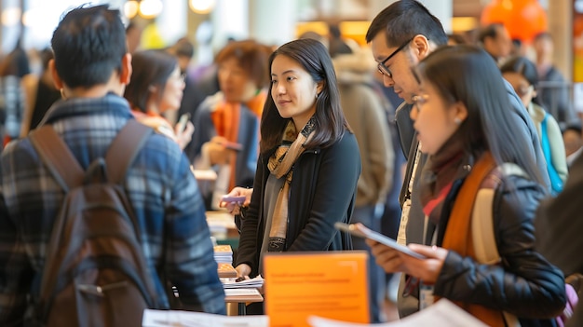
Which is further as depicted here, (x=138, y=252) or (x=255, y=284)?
(x=255, y=284)

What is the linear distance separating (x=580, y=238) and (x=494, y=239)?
25cm

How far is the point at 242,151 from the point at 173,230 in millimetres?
6960

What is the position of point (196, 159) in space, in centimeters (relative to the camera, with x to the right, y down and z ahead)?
(-65, -3, 1245)

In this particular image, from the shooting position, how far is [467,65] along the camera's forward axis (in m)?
4.41

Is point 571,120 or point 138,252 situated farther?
point 571,120

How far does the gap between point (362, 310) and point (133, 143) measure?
72cm

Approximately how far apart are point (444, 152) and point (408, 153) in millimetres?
2505

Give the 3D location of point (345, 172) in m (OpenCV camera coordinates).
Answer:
(0.18, 0.03, 6.21)

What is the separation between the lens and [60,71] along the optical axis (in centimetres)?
461

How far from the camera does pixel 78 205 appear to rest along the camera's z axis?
4.36 metres

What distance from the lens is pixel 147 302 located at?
4437 mm

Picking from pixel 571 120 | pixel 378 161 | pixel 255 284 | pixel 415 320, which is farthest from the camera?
pixel 571 120

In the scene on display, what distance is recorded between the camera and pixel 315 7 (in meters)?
39.3

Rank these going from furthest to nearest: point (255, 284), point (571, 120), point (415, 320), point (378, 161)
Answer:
point (571, 120) > point (378, 161) > point (255, 284) > point (415, 320)

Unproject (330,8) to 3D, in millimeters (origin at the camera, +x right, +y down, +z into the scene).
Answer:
(810, -3240, 38083)

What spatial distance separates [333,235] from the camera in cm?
622

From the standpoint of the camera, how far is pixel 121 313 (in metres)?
4.38

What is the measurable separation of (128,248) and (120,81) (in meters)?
0.51

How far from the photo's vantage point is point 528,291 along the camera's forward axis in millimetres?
4340

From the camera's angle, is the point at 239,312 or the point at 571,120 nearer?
the point at 239,312

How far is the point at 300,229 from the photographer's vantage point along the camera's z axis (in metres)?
6.28

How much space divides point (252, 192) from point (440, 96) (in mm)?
2366
